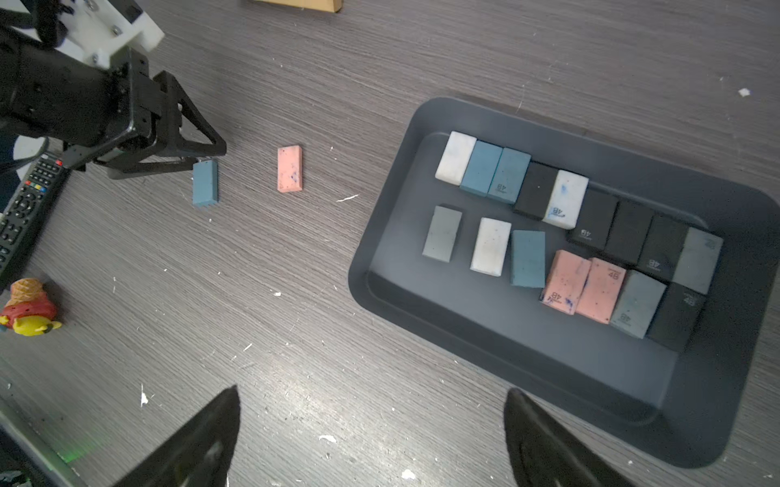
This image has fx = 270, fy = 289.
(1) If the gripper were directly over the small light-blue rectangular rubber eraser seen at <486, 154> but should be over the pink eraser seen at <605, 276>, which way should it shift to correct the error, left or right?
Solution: right
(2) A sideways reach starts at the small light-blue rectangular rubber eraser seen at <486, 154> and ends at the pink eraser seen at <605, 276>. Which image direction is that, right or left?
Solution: right
